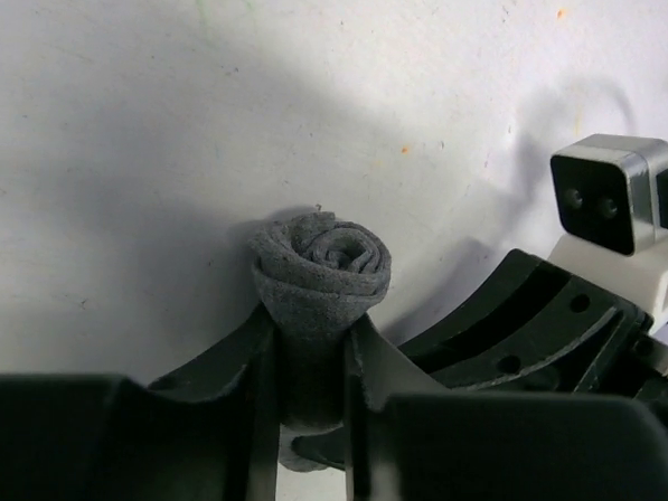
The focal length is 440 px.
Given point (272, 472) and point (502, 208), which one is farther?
point (502, 208)

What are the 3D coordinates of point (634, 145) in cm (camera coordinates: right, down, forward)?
(11.6, -4.0, 16.7)

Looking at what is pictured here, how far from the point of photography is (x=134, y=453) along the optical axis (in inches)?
1.75

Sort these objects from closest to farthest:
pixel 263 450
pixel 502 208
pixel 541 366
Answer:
pixel 263 450
pixel 541 366
pixel 502 208

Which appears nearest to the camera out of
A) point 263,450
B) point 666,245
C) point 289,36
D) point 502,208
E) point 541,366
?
point 263,450

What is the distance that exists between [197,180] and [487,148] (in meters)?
0.14

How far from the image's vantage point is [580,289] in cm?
15.8

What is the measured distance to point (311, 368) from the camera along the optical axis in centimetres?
12.2

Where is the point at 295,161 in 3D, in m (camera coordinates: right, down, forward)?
(-0.012, -0.028, 0.138)

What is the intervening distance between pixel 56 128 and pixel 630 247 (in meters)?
0.20

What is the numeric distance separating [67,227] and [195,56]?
0.05 m

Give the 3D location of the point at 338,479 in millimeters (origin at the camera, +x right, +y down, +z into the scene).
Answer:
(2, 117, 223)

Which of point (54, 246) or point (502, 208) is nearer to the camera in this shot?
point (54, 246)

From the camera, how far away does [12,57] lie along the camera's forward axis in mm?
87

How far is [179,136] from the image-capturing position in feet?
0.37

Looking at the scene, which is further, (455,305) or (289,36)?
(455,305)

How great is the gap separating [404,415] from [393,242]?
14.4 centimetres

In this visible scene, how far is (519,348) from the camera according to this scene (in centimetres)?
15.7

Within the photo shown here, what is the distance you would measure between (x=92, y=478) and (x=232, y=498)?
4.6cm

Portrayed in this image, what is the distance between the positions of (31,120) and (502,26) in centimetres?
17.0

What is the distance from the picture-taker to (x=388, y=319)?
0.20 m

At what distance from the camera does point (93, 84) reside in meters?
0.10

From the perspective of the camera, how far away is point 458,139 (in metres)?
0.18
